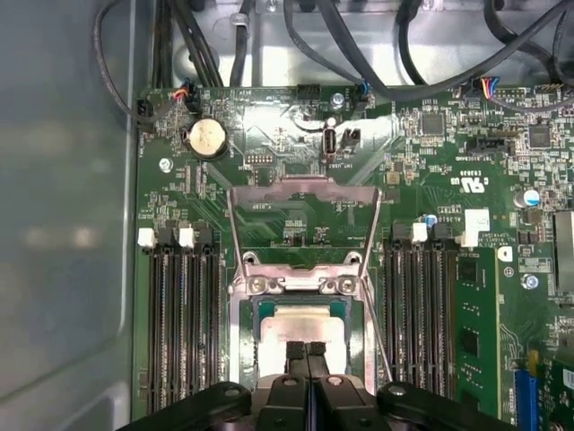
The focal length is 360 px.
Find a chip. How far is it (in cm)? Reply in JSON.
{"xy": [539, 132], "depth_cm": 19.1}
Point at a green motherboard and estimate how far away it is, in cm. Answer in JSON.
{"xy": [493, 323], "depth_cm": 15.4}
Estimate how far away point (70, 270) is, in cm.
14.2
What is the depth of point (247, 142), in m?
0.195
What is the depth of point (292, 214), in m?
0.192
